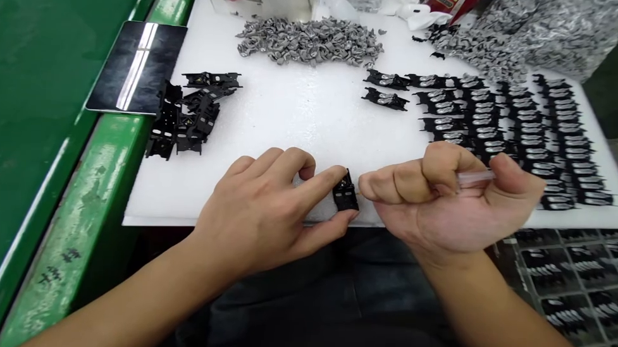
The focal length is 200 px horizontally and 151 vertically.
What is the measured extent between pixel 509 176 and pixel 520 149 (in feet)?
0.662

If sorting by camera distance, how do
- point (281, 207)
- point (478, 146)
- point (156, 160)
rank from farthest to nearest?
point (478, 146), point (156, 160), point (281, 207)

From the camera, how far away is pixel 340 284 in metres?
0.320

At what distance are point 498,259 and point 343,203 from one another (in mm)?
439

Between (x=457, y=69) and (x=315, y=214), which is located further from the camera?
(x=457, y=69)

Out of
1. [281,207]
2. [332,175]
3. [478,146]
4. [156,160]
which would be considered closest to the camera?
[281,207]

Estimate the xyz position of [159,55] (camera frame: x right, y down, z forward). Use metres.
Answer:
(-0.174, -0.182, 0.217)

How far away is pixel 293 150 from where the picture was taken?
0.172 meters

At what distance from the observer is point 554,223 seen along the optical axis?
23.8 cm

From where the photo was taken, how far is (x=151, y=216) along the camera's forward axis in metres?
0.206

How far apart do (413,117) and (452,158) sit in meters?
0.136

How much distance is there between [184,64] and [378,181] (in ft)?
0.892

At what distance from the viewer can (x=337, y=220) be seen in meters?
0.188

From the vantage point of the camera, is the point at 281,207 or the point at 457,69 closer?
the point at 281,207

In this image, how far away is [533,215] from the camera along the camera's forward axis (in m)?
0.237

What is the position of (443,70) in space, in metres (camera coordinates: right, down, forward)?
(0.185, -0.189, 0.253)

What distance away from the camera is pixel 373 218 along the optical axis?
215 mm

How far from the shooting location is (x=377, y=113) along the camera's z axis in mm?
236

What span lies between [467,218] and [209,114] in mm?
247

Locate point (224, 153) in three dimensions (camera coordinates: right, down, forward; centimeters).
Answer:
(-8.6, -2.7, 20.5)

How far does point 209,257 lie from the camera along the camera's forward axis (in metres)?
0.157

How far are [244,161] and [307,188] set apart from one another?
69 millimetres
